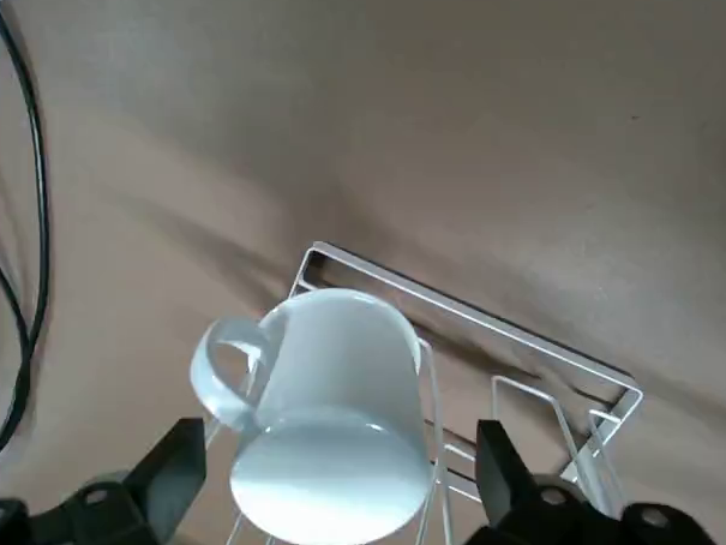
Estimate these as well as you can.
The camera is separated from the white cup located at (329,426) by 146 millimeters.
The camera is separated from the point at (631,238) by 264 millimeters.
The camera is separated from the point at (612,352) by 290 millimeters.
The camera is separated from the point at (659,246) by 263 millimeters.
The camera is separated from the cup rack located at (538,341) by 296 millimeters.
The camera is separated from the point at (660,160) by 247 millimeters.
